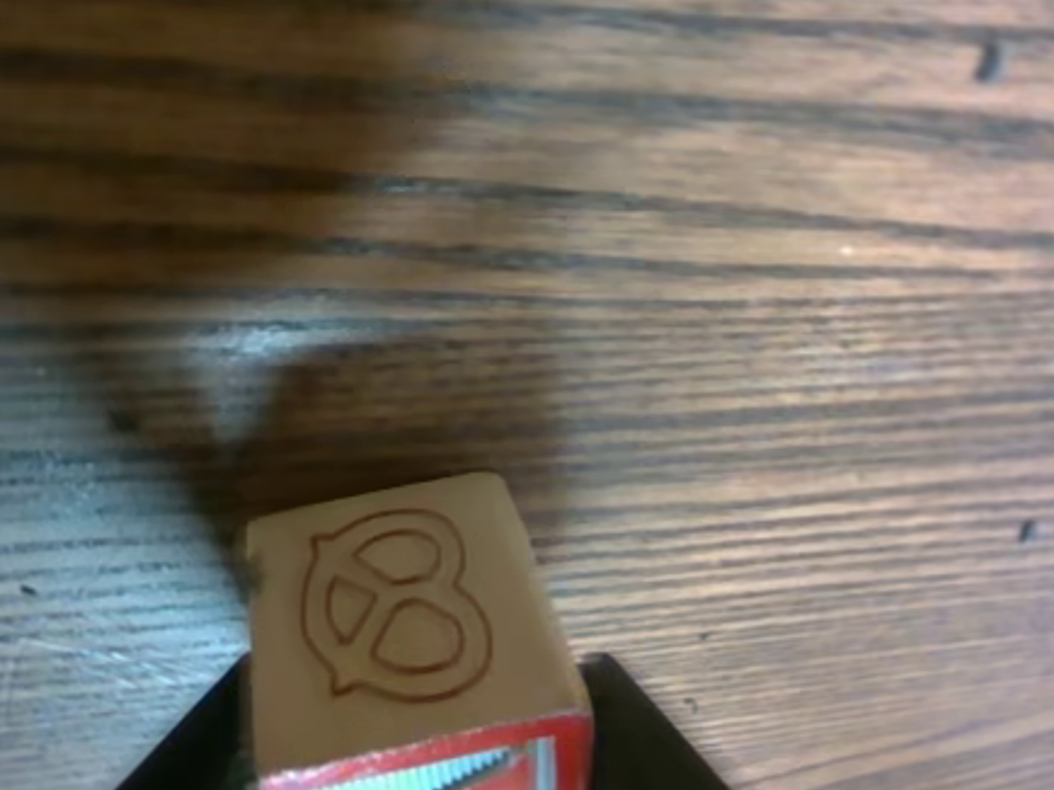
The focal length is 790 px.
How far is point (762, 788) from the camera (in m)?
0.17
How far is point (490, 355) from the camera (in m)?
0.08
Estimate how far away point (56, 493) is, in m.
0.08
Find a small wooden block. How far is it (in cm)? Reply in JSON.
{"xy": [420, 703], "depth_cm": 7.2}
